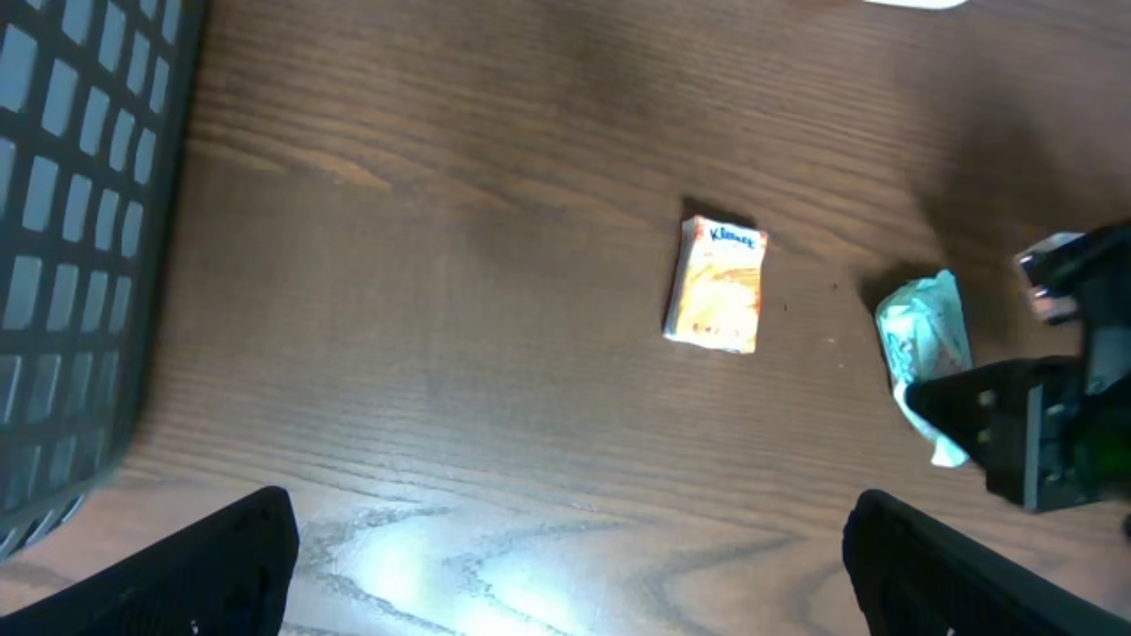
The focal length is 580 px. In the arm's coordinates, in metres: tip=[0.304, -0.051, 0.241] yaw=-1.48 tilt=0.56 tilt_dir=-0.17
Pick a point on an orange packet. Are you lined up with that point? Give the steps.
Orange packet: pixel (720, 285)
Going straight down, the gripper lands at: (500, 410)
Gap right in the picture: about 0.123 m
Gap up in the picture: about 0.074 m
Picture right, in the arm's axes = (cos(yaw), sin(yaw)) = (cos(-1.48), sin(-1.48)) = (0.091, -0.996)
Picture up, in the arm's axes = (-sin(yaw), cos(yaw)) = (0.996, 0.091)
Move = gap right * picture right + gap up * picture up = 0.123 * (0.091, -0.996) + 0.074 * (0.996, 0.091) = (0.085, -0.116) m
Goal = tip + move = (0.304, -0.051) + (0.085, -0.116) = (0.389, -0.167) m
Distance to move = sqrt(0.085^2 + (-0.116)^2) = 0.144 m
Lined up (within 0.02 m)? 0.144 >= 0.02, so no
